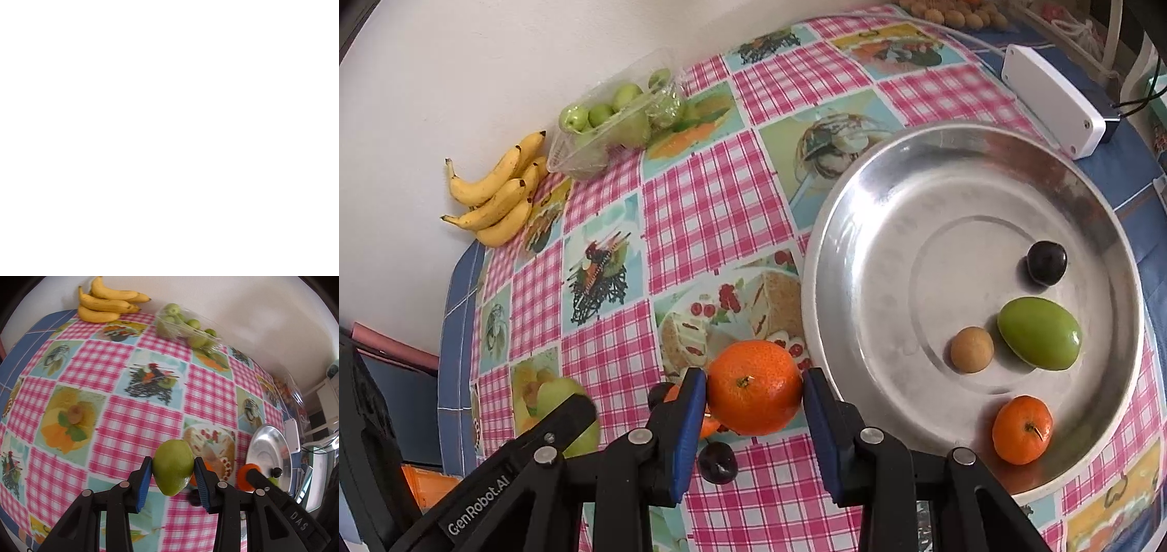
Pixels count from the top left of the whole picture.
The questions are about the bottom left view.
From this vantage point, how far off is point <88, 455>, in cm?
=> 15 cm
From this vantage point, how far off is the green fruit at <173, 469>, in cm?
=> 10 cm
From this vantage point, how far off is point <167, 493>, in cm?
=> 11 cm
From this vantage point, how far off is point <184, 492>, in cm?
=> 17 cm
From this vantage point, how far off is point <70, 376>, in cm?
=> 17 cm
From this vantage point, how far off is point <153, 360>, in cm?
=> 23 cm
